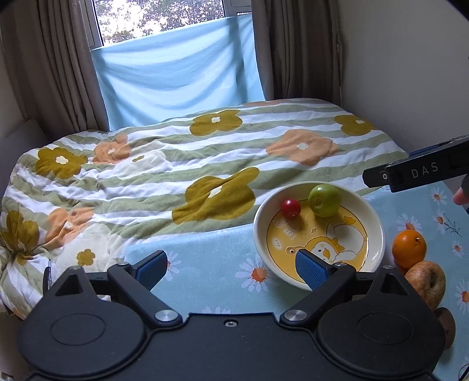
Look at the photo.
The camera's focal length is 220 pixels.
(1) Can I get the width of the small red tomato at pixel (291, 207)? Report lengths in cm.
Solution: Best guess: 3.2 centimetres.
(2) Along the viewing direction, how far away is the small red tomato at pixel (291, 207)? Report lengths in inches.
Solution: Approximately 13.1 inches.
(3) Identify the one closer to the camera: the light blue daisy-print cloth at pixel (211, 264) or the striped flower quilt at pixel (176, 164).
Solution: It's the light blue daisy-print cloth.
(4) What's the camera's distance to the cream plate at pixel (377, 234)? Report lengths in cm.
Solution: Roughly 26.9 centimetres from the viewpoint.
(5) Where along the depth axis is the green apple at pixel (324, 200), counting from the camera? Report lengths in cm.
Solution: It's roughly 31.1 centimetres from the lens.
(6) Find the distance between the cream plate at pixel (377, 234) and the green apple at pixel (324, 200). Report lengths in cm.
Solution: ~9.9 centimetres
